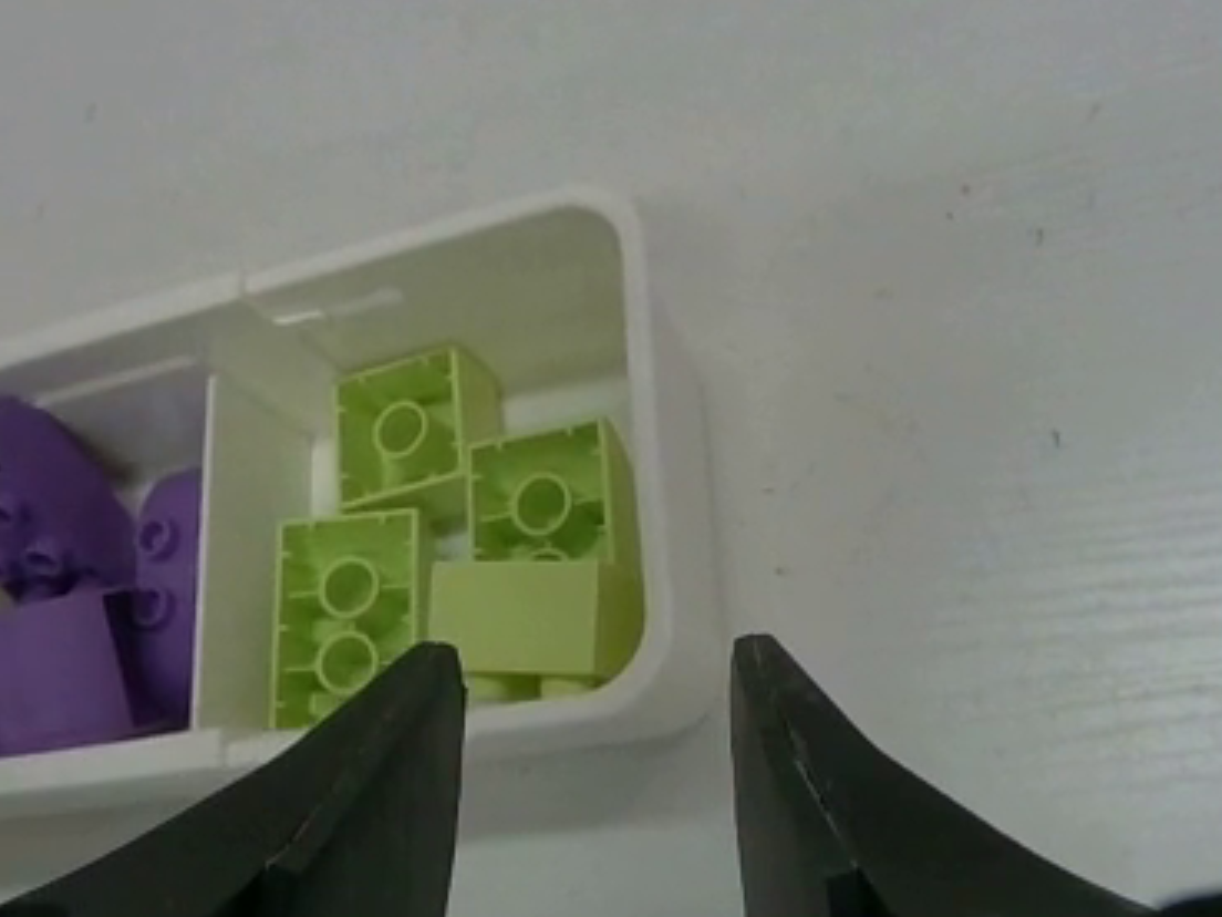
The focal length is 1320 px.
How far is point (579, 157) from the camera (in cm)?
31.7
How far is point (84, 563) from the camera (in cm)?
30.6
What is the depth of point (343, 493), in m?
0.285
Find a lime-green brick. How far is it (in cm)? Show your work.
Position in the image: (410, 420)
Endpoints: (337, 436), (493, 436)
Span in pixels = 493 − 337 = 156 px
Physical span ≈ 3.5 cm
Distance = focal length × physical span ÷ span in pixels = 1320 × 3.5 ÷ 156 = 29.6 cm
